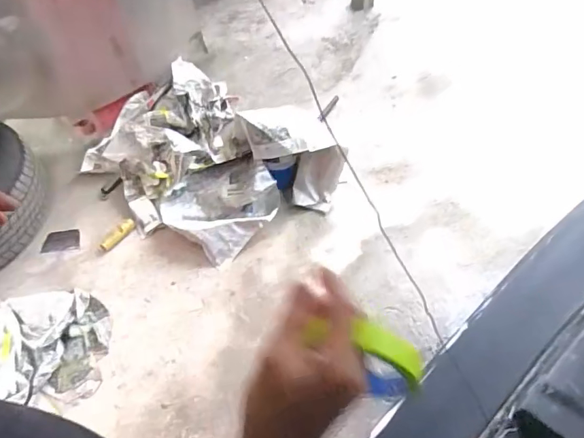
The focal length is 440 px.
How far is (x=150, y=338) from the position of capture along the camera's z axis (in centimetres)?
139.8

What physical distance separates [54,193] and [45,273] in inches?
16.64

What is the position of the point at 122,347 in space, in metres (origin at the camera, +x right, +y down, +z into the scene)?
(-0.525, 0.400, 1.376)

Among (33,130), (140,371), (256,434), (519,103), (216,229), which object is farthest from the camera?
(519,103)

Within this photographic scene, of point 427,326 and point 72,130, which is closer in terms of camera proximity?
point 427,326

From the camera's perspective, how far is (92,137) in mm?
1928

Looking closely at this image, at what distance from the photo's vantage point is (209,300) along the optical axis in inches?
58.02

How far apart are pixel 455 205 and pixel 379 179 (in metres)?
0.314

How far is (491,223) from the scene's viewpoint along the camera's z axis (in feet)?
5.413

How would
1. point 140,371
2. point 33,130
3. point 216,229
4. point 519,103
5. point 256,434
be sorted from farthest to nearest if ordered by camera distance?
point 519,103 → point 33,130 → point 216,229 → point 140,371 → point 256,434

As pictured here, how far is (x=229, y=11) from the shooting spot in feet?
8.295

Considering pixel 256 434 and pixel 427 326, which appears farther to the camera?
pixel 427 326

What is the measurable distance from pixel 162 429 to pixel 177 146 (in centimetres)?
99.2

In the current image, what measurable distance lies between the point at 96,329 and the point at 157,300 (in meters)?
0.203

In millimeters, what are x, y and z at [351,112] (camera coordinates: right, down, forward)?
(286, -514, 2144)

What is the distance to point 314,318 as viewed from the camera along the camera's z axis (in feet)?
1.033

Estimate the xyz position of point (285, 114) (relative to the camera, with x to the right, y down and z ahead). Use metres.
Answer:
(-0.024, -0.406, 1.727)

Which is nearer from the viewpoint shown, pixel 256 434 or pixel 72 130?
pixel 256 434

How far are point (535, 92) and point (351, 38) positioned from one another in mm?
979

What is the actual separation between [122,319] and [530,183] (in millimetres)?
1616

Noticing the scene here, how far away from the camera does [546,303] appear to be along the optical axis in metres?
0.674

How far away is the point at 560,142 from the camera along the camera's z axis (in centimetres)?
197.0

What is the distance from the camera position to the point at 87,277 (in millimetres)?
1529
